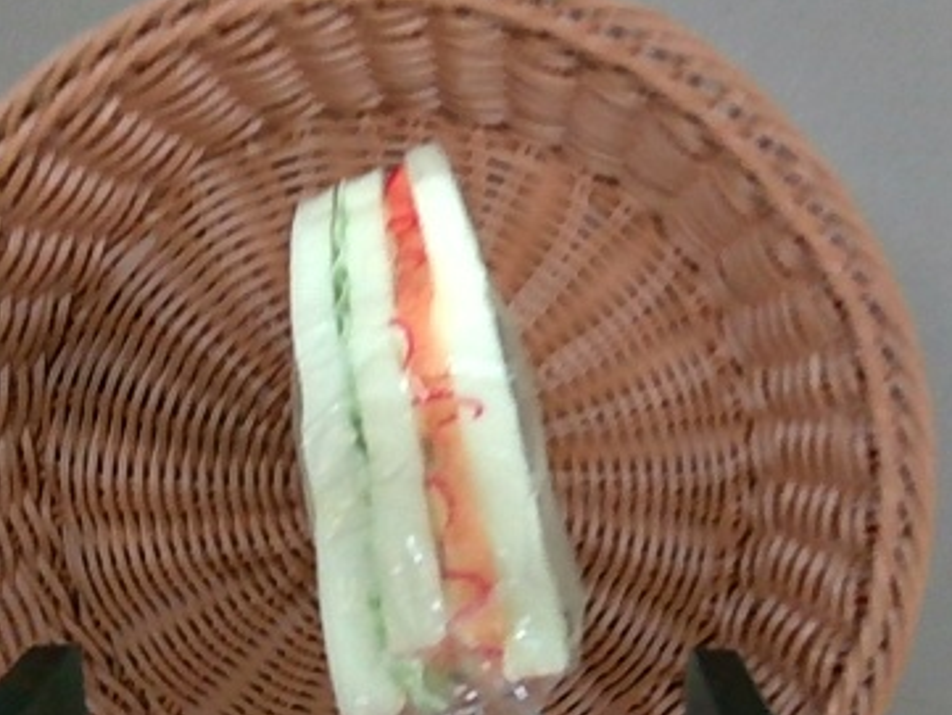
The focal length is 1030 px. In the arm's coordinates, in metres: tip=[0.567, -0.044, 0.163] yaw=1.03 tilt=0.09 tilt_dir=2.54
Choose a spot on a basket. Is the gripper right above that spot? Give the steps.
Basket: pixel (17, 378)
Spot straight below the gripper: (404, 589)
Gap right in the picture: about -0.121 m
Gap up in the picture: about 0.030 m
Picture right, in the arm's axes = (cos(yaw), sin(yaw)) = (cos(1.03), sin(1.03)) = (0.515, 0.857)
Picture up, in the arm's axes = (-sin(yaw), cos(yaw)) = (-0.857, 0.515)
Move = gap right * picture right + gap up * picture up = -0.121 * (0.515, 0.857) + 0.030 * (-0.857, 0.515) = (-0.088, -0.088) m
Target = tip + move = (0.567, -0.044) + (-0.088, -0.088) = (0.479, -0.132) m
Length of the move = sqrt((-0.088)^2 + (-0.088)^2) = 0.124 m
Lined up (within 0.02 m)? 0.124 >= 0.02, so no
